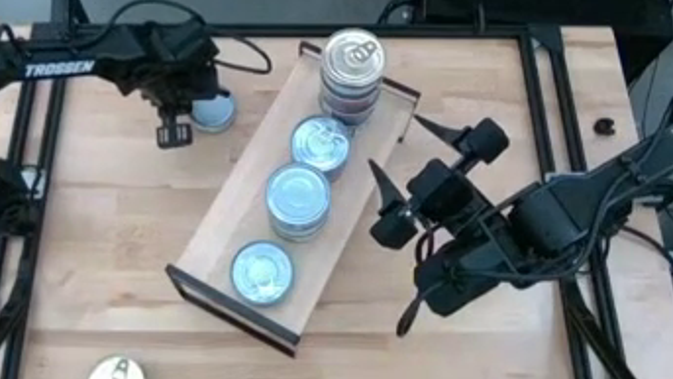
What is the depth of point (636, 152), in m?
0.618
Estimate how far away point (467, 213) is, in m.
0.670
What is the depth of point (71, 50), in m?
0.780
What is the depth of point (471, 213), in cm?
66.8
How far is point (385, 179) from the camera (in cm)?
74.2
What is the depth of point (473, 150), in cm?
68.5
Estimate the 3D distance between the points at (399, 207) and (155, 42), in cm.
41.1
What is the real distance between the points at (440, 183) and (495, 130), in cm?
9.9
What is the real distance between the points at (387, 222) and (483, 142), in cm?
13.9
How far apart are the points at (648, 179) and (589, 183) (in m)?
0.056
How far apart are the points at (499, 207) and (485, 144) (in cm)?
8.5
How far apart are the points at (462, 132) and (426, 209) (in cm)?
10.5
